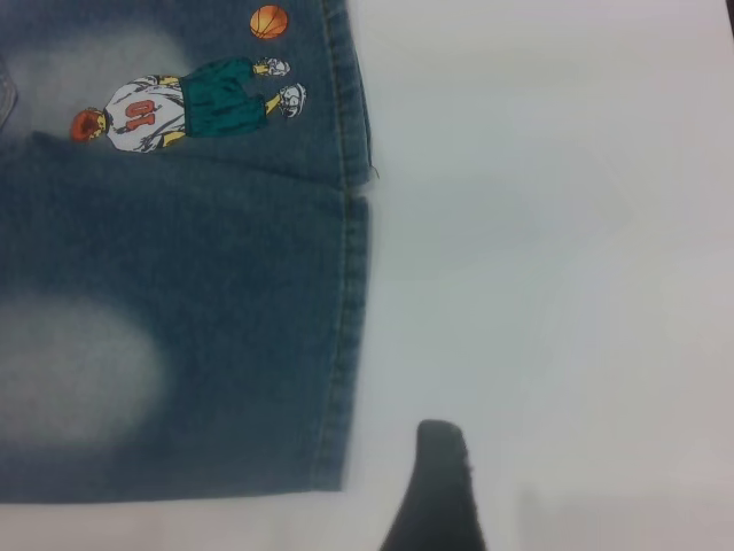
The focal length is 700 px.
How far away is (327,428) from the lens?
1.369ft

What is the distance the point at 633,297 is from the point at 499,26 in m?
0.21

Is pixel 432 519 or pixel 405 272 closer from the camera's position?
pixel 432 519

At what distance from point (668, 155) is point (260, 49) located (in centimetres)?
28.8

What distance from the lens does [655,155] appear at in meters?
0.45

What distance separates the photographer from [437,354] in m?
0.42

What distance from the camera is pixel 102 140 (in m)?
0.50

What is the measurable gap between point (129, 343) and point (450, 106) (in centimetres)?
26.4

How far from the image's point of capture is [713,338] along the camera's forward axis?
411mm

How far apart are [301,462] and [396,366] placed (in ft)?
0.26

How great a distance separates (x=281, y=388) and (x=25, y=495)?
0.17 metres

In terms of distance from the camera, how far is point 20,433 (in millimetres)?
445

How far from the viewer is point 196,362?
43.9cm

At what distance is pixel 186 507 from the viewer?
416 mm

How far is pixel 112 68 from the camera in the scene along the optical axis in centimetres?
52.0

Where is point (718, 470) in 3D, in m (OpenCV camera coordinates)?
(0.198, 0.104, 0.389)

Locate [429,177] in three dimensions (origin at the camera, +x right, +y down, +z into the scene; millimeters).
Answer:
(45, -69, 461)

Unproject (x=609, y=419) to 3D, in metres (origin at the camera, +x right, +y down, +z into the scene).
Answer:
(0.143, 0.079, 0.403)

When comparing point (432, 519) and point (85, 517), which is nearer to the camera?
point (432, 519)

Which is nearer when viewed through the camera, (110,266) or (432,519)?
(432,519)

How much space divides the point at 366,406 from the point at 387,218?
12.3cm
